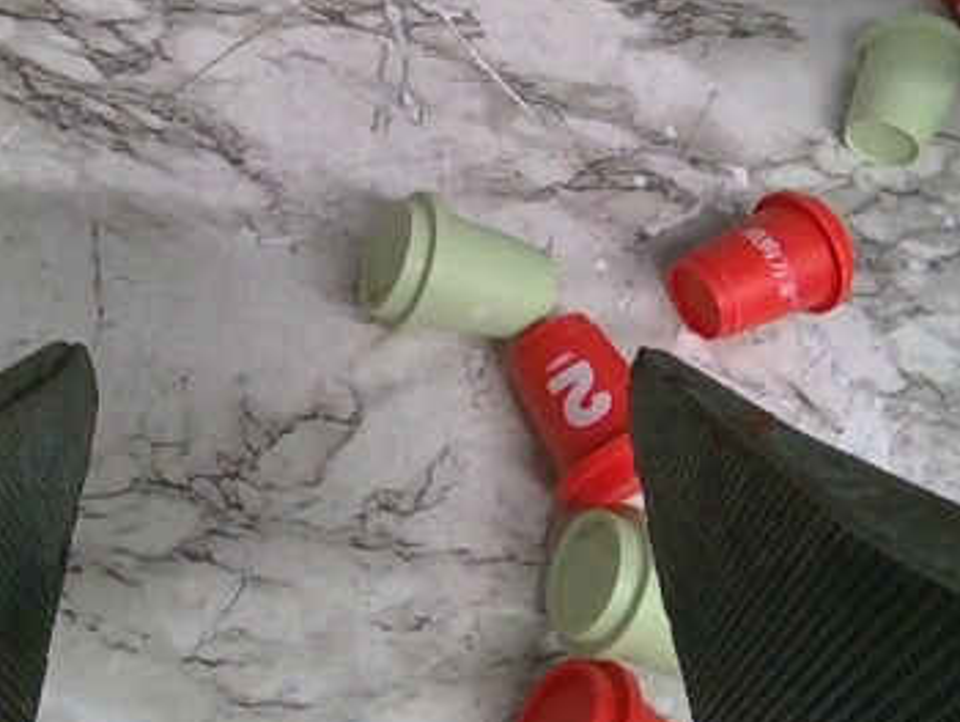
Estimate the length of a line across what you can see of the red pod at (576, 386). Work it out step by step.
Actual span ~ 4.5 cm
Edge pixels: (549, 323), (625, 496)
Span in the image = sqrt((625 - 549)**2 + (496 - 323)**2) = 189 px
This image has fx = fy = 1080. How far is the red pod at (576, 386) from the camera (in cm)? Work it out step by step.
Distance = focal length * actual span / span in the image = 1080 * 4.5 / 189 = 25.7 cm
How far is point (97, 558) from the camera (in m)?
0.235
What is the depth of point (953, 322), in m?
0.330
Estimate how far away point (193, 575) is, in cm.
23.9
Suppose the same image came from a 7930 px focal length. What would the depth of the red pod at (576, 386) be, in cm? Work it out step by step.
Distance = focal length * actual span / span in the image = 7930 * 4.5 / 189 = 188.8 cm
